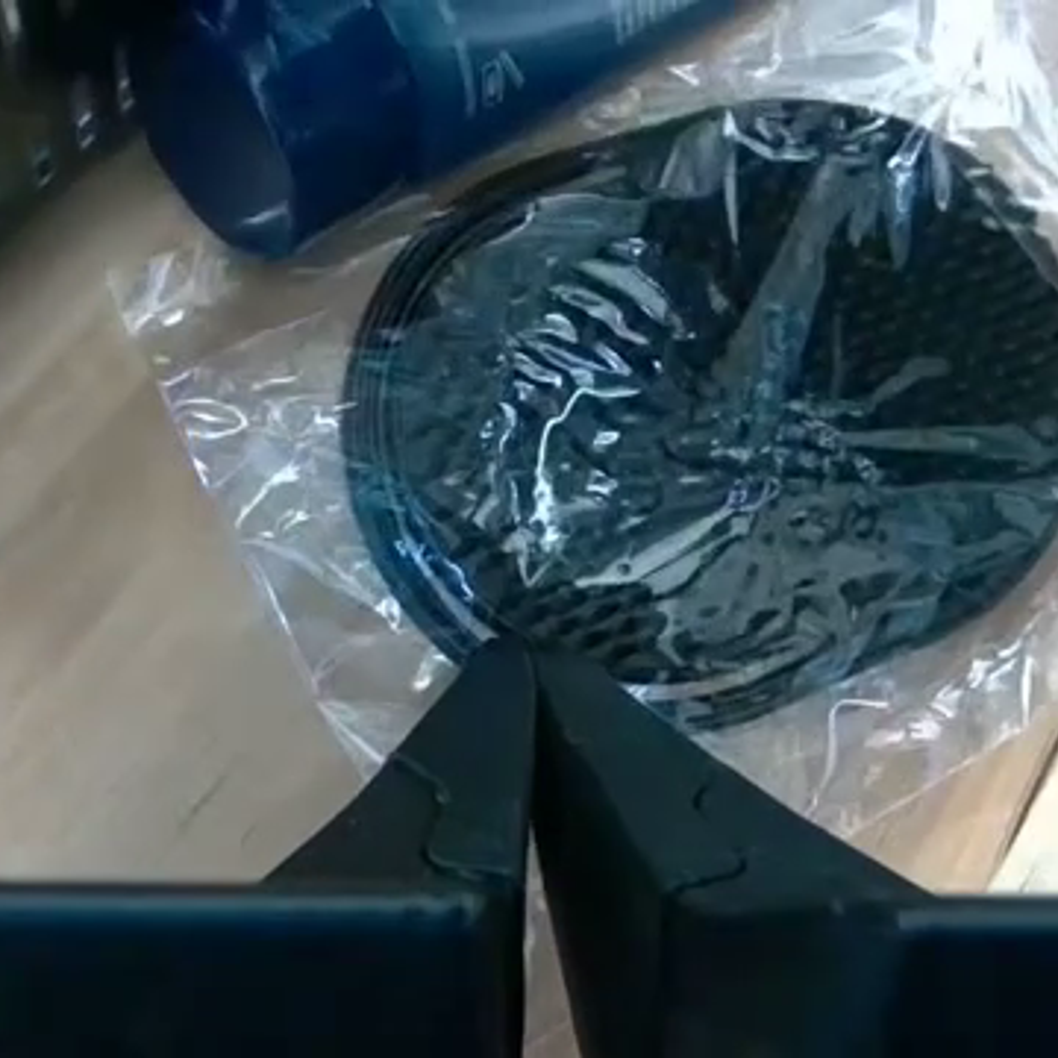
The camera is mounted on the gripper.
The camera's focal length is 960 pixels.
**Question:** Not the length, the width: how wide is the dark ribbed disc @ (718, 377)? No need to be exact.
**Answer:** 9 centimeters.

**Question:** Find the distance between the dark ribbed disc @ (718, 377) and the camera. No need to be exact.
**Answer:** 11 centimeters.

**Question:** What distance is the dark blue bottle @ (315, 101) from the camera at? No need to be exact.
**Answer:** 10 centimeters.

